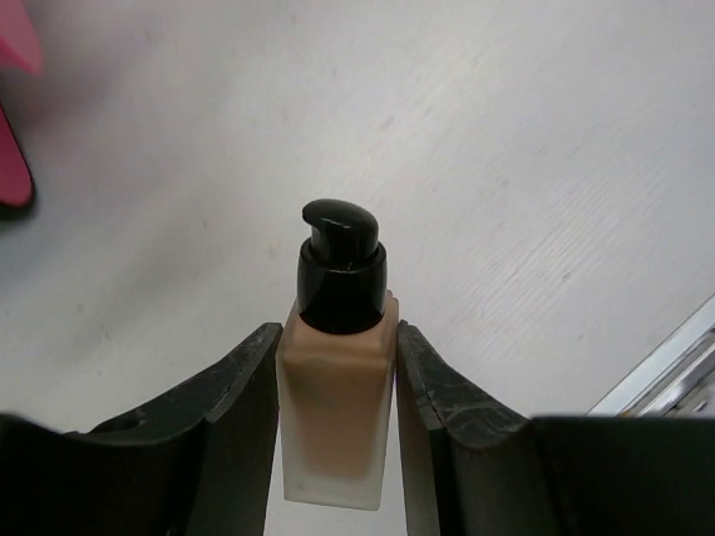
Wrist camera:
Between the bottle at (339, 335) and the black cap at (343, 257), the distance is 0.9 in.
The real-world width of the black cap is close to 0.8 in.
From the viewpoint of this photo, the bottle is 5.1 in away.
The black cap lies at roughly 4.6 in from the camera.
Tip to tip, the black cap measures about 1.3 in.
